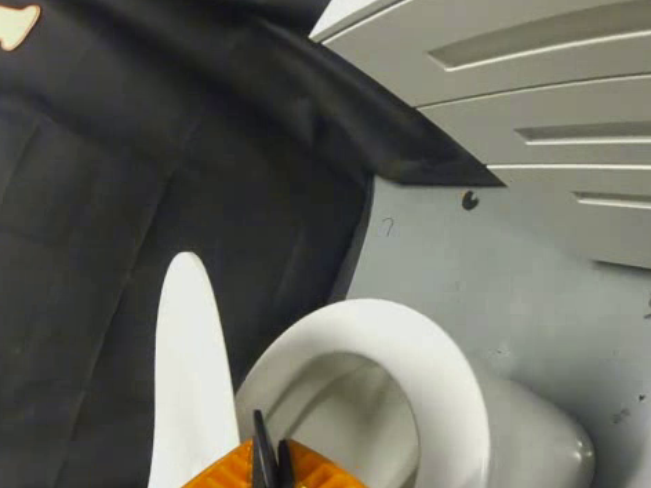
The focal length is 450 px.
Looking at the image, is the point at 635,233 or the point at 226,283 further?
the point at 226,283

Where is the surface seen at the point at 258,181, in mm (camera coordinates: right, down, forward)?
(-157, -172, 1057)

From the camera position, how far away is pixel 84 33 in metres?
0.88

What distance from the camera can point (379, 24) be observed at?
0.28 metres

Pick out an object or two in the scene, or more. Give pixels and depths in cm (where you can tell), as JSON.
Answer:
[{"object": "floor", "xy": [628, 348], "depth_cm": 48.7}, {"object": "seat", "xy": [447, 403]}, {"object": "toilet lid", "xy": [191, 377]}, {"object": "booth wall", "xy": [101, 292], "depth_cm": 87.9}]

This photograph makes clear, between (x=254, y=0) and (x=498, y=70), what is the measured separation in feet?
2.49

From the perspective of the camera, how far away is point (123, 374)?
877 millimetres

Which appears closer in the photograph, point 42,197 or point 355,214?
point 42,197

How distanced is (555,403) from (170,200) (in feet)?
2.86

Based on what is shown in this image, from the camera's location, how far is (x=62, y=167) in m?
0.86

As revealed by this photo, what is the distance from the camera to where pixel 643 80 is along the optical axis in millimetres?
209

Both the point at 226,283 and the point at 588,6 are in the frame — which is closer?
the point at 588,6

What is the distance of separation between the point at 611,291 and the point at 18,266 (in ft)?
3.57

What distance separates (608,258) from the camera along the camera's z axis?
52.3 cm

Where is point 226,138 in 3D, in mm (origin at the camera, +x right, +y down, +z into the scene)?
(-229, -289, 1027)

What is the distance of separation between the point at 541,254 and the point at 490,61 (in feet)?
1.57

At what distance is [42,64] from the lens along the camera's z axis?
83.2 cm

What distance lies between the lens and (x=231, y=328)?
1.00 metres
